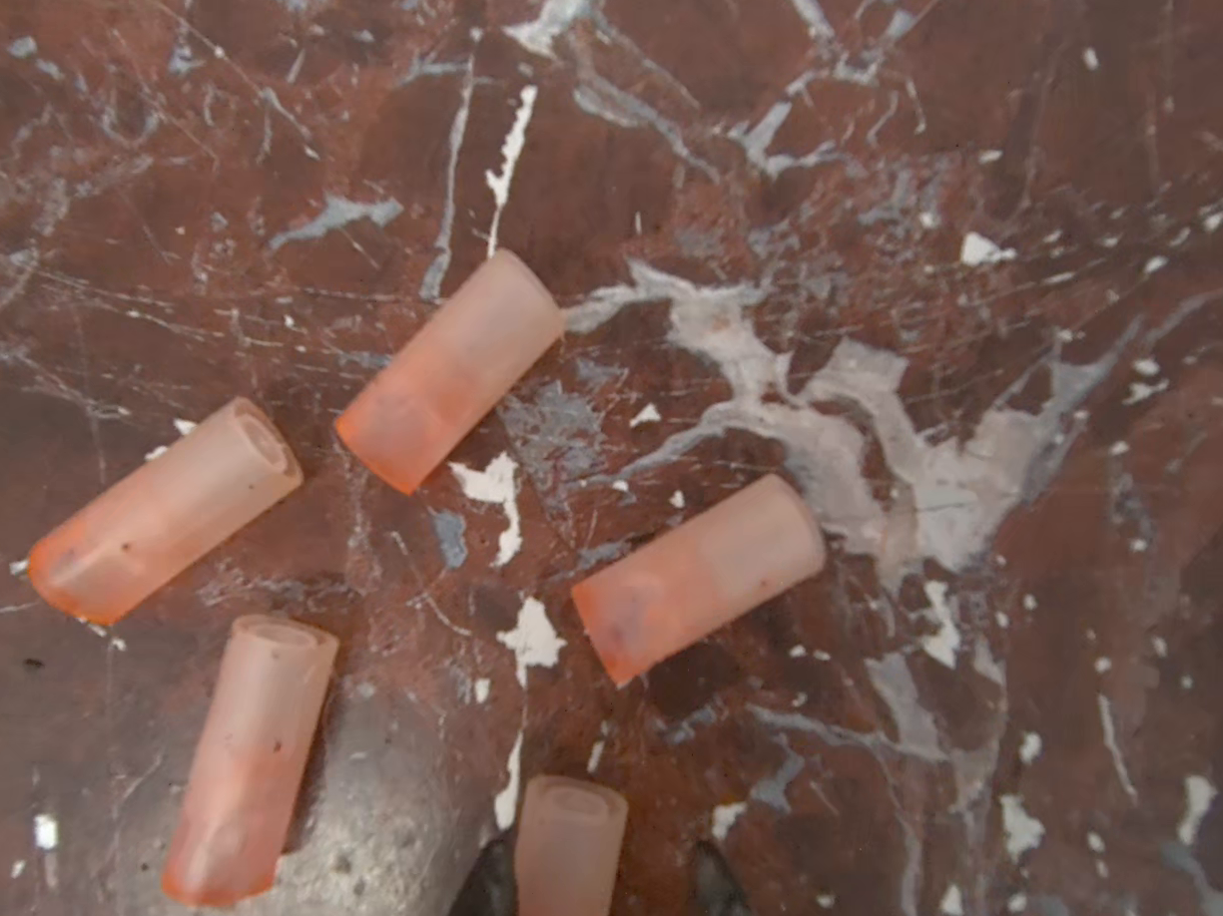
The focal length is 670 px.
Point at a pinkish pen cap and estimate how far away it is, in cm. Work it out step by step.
Pixel: (273, 675)
Edge pixels: (196, 750), (300, 779)
Apparent span = sqrt((300 - 196)^2 + (779 - 750)^2) = 108 px
Real span ≈ 1.5 cm
Distance = focal length * real span / apparent span = 670 * 1.5 / 108 = 9.3 cm
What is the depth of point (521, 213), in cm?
11.2
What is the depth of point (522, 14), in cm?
11.4
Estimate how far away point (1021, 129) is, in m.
0.11
